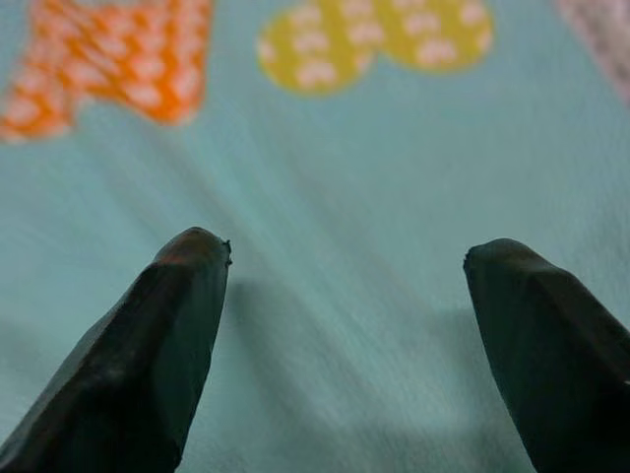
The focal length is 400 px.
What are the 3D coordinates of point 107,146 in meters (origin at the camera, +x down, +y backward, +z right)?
(-0.037, -0.168, -0.085)

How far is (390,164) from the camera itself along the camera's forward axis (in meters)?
0.149

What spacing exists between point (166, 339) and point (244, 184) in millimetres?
92

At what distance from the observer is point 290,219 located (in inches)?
5.44

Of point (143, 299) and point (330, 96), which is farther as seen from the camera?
point (330, 96)

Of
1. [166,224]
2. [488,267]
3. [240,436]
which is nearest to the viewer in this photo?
[488,267]

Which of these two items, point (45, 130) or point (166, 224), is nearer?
point (166, 224)

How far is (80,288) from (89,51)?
14.3 centimetres

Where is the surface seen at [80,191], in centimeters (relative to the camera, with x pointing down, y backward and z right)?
(-1.7, -15.6, -8.9)

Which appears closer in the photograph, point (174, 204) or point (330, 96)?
point (174, 204)

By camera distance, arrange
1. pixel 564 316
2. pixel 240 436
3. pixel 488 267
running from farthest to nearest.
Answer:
pixel 240 436
pixel 488 267
pixel 564 316

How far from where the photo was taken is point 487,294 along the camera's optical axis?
0.090 metres

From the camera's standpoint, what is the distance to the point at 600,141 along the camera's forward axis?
0.148 meters

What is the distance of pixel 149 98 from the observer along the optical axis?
18.5cm

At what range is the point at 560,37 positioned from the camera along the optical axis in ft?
0.593

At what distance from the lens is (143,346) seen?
0.198 ft

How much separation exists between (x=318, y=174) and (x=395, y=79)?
0.063 metres

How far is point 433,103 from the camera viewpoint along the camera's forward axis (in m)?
0.164

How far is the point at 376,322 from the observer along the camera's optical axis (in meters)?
0.120

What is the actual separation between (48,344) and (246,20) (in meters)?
0.176

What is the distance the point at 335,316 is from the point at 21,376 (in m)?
0.094

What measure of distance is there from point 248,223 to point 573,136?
0.123 m

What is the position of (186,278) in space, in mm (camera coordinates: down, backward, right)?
(8, -74, -23)
